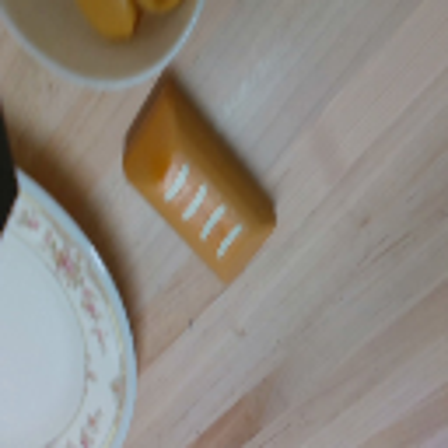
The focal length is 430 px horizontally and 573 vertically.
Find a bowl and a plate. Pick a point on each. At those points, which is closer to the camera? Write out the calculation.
Bowl: pixel (57, 33), depth ≈ 23.0 cm
Plate: pixel (68, 376), depth ≈ 35.1 cm
Compare the depths: 23.0 < 35.1
Closer: bowl
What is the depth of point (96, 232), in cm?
29.7
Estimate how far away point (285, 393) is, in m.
0.360
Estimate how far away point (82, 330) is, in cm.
32.7
